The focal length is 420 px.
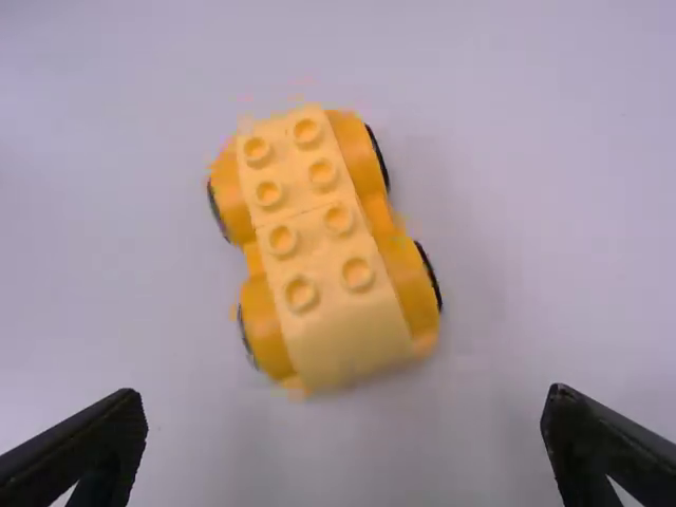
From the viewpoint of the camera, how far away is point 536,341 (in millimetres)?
137

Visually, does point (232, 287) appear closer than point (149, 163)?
Yes

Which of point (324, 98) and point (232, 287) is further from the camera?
point (324, 98)

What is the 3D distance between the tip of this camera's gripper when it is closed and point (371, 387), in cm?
4.6

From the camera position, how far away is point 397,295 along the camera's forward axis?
113 millimetres

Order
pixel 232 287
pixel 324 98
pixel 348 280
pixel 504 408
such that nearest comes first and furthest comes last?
pixel 348 280
pixel 504 408
pixel 232 287
pixel 324 98

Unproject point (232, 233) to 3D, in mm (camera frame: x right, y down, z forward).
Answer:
(-35, -8, 136)

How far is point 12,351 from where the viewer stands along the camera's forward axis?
161mm

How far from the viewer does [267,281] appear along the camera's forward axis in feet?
0.392

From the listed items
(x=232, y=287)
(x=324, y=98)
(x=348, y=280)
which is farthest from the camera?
(x=324, y=98)

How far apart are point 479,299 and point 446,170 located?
0.052 meters

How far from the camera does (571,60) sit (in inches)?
6.73

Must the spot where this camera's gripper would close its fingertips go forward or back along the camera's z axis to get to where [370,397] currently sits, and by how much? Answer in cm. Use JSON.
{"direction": "forward", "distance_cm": 4.3}

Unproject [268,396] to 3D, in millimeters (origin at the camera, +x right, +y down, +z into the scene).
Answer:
(-24, 48, 142)

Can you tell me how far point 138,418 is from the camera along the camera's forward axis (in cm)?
9.4

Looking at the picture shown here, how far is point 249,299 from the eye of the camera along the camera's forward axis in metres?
0.119

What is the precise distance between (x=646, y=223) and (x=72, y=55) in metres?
0.272

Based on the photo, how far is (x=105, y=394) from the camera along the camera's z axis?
15.0 centimetres

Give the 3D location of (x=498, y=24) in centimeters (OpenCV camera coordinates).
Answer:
(7.0, -10.4, 18.2)

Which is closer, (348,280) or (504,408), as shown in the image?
(348,280)

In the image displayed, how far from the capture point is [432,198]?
15.9cm

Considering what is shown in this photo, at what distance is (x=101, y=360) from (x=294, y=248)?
96 millimetres

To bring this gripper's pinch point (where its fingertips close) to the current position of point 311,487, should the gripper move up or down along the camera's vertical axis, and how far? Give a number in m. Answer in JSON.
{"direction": "down", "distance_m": 0.038}

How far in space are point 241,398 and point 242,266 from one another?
1.91 inches

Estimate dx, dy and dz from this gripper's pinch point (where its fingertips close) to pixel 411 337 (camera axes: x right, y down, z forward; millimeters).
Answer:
(19, -13, 20)

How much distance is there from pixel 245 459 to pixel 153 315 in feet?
0.210

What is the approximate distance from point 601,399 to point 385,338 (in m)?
0.076
